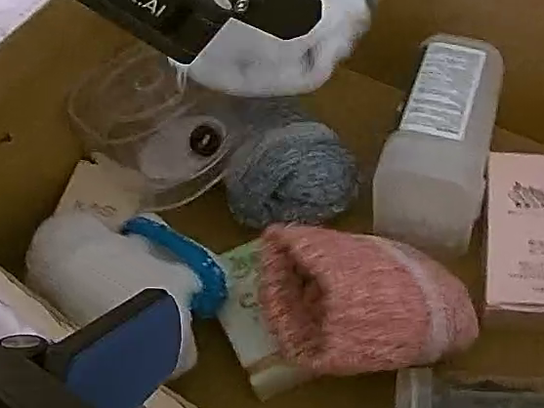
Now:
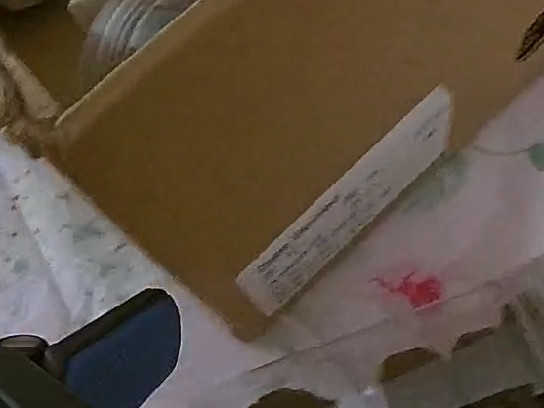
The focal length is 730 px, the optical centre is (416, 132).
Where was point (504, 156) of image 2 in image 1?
out of view
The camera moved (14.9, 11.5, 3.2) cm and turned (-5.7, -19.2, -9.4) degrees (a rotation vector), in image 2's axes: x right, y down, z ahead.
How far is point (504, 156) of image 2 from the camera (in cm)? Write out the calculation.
Same point in image 1: out of view, so can't triangulate
Depth ≈ 21.7 cm
